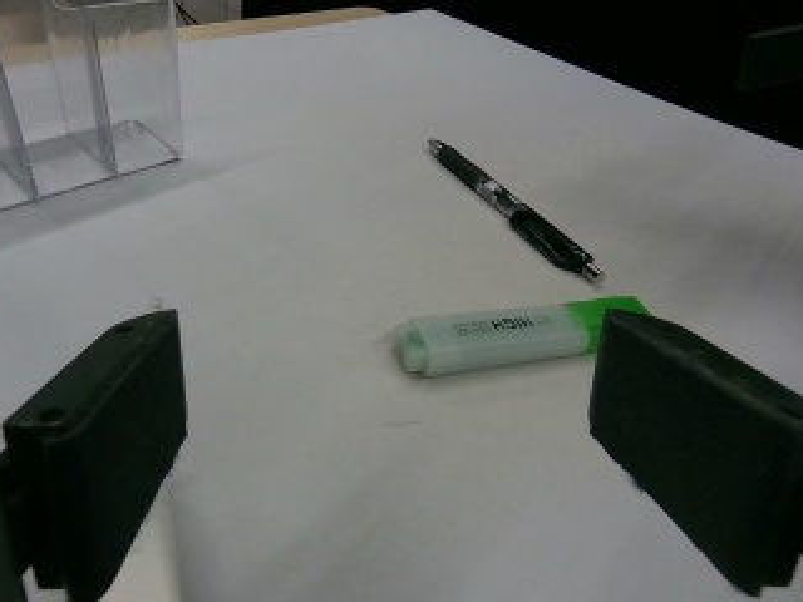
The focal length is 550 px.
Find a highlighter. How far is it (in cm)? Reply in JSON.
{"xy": [447, 344], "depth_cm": 21.2}
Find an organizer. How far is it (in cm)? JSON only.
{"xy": [23, 89], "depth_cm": 23.6}
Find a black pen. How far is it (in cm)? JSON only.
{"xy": [540, 232], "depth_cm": 29.4}
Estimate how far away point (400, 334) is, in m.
0.218
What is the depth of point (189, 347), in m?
0.211
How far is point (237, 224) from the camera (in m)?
0.275
